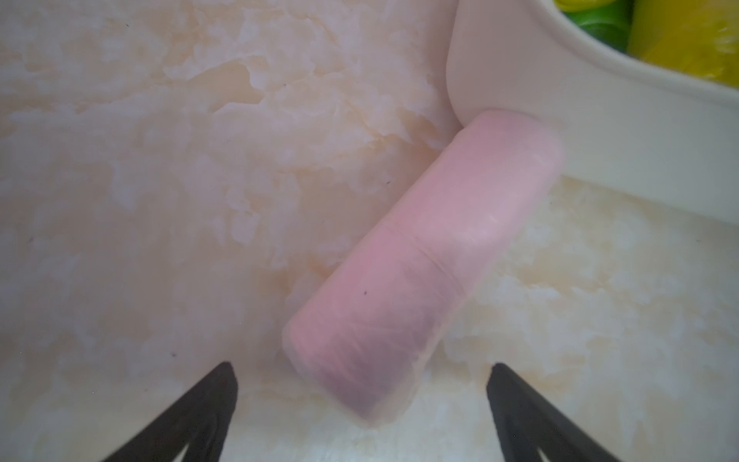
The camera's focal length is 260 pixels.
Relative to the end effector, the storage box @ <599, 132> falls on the right.
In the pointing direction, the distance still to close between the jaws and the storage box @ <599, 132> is 44mm.
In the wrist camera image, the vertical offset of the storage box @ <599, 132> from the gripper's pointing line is 75mm up.
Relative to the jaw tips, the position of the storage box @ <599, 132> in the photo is higher.
